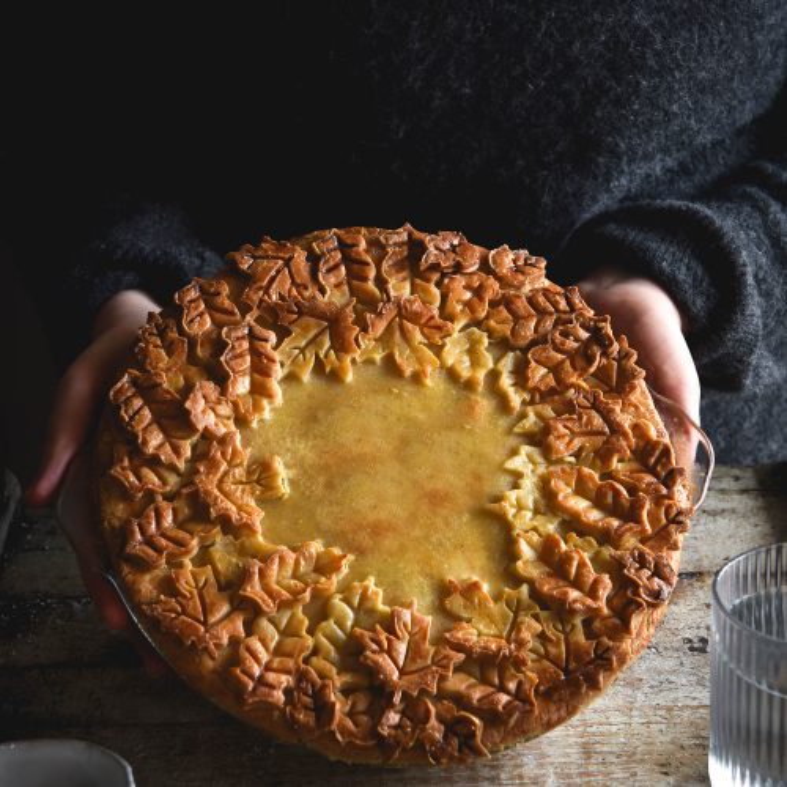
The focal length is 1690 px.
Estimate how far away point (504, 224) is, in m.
0.944
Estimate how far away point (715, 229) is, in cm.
89.8
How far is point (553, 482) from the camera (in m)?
0.784
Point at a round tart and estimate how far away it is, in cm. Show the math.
Pixel: (391, 495)
Edges: (107, 410), (674, 580)
Apparent span = √((674 − 107)² + (580 − 410)²) = 592 px
True span ≈ 27.2 cm
Depth = focal length × true span / apparent span = 1690 × 27.2 / 592 = 77.6 cm
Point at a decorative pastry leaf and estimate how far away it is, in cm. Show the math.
Pixel: (613, 507)
Edges: (545, 485), (682, 531)
Apparent span = √((682 − 545)² + (531 − 485)²) = 145 px
True span ≈ 6.7 cm
Depth = focal length × true span / apparent span = 1690 × 6.7 / 145 = 78.1 cm
